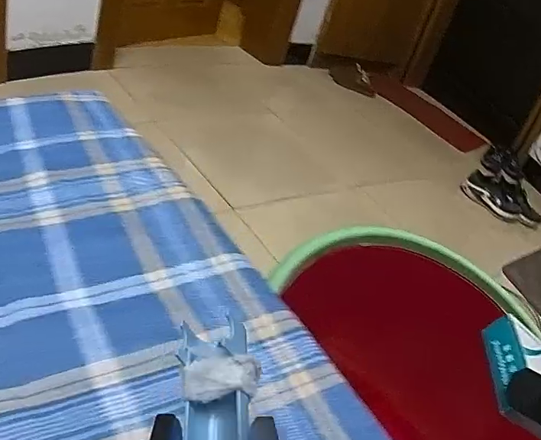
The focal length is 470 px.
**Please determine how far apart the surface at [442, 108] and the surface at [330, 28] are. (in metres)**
0.8 m or so.

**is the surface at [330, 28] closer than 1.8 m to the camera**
no

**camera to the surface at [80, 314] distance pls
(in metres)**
It's roughly 0.2 m from the lens.

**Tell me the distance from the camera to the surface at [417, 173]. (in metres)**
The camera is 1.8 m from the surface at [417, 173].

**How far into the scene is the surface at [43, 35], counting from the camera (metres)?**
The camera is 1.5 m from the surface at [43, 35].

